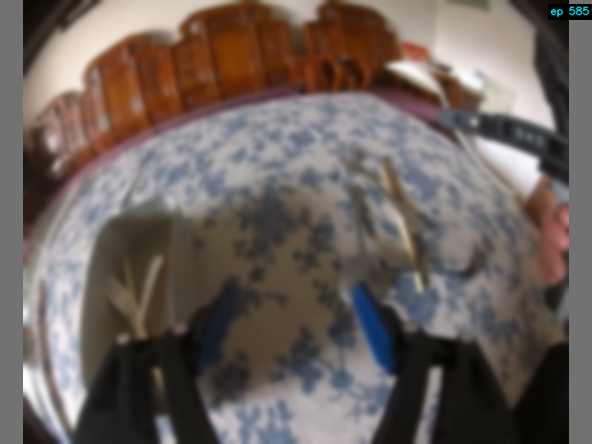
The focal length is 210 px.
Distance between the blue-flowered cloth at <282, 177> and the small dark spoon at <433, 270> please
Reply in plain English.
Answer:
In the real scene, the blue-flowered cloth at <282, 177> and the small dark spoon at <433, 270> are separated by 22.0 centimetres, point to point.
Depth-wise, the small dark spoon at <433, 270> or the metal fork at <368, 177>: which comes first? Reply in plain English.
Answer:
Comparing the small dark spoon at <433, 270> and the metal fork at <368, 177>, the smaller distance from the camera belongs to the small dark spoon.
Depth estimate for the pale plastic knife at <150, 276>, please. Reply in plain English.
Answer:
Measured from the camera, the pale plastic knife at <150, 276> is 18.1 centimetres away.
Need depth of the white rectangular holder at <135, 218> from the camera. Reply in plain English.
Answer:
In this image, the depth of the white rectangular holder at <135, 218> is roughly 19.6 centimetres.
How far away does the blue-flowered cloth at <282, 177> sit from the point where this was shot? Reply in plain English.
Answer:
The distance between the lens and the blue-flowered cloth at <282, 177> is 28.1 centimetres.
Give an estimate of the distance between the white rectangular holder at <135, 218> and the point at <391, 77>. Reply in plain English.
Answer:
The distance from the white rectangular holder at <135, 218> to the point at <391, 77> is 164.0 centimetres.
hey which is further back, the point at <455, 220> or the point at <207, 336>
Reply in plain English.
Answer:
Of the point at <455, 220> and the point at <207, 336>, the one with the larger depth is the point at <455, 220>.
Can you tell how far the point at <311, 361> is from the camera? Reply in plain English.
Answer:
In this image, the depth of the point at <311, 361> is roughly 14.1 centimetres.
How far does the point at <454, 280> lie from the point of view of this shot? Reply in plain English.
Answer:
The distance between the lens and the point at <454, 280> is 17.0 centimetres.
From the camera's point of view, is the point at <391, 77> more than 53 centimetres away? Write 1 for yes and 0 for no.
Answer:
1
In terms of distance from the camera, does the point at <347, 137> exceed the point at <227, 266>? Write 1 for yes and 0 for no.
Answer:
1
